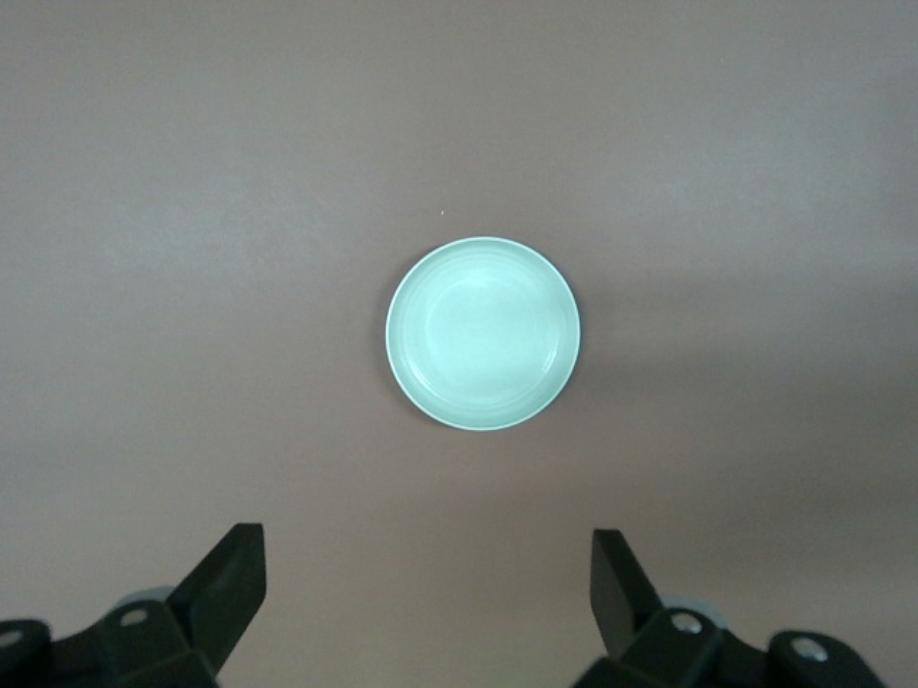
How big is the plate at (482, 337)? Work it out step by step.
Actual size ≈ 18.0 cm
Opposite edges: (482, 237), (482, 429)
Size in the image = 429 - 237 = 192 px
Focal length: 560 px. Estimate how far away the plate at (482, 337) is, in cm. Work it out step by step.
Depth = focal length × actual size / size in the image = 560 × 18.0 / 192 = 52.5 cm
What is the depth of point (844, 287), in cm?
52.1
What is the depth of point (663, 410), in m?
0.541
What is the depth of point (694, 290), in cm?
52.1
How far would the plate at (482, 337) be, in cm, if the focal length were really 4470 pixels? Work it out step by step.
Depth = focal length × actual size / size in the image = 4470 × 18.0 / 192 = 419.1 cm
